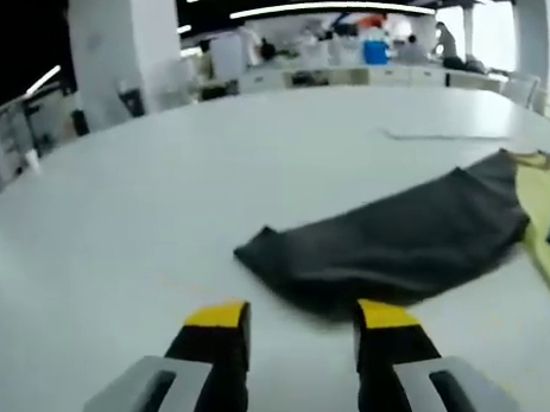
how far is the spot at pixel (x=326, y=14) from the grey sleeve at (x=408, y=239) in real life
Just about 647.2 cm.

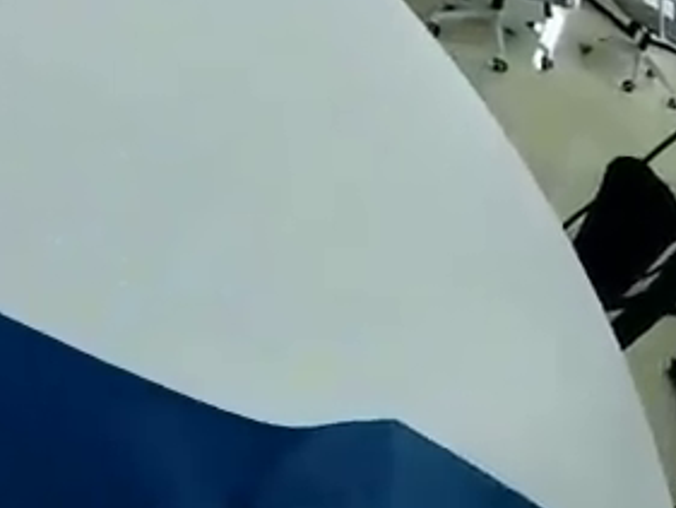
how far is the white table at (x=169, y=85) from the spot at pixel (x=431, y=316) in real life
Just about 20.2 cm.

